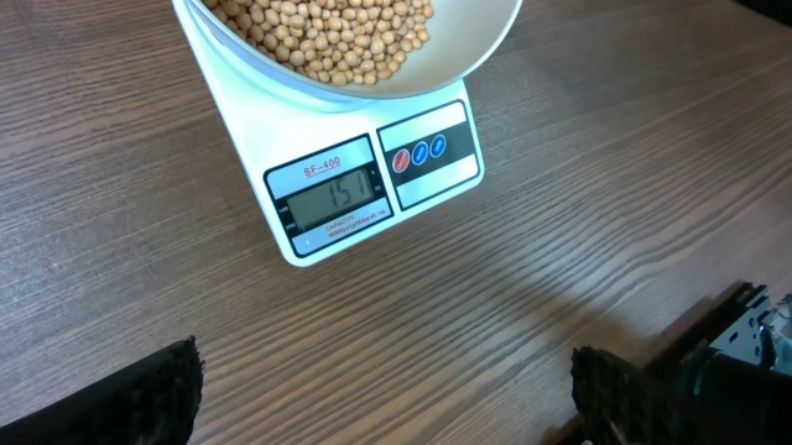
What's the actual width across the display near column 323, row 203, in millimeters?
22 millimeters

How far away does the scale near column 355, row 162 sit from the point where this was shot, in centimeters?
24.3 centimeters

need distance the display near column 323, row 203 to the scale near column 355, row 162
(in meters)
0.031 meters

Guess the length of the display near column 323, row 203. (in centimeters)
5.0 centimeters

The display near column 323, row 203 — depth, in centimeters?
23.9 centimeters

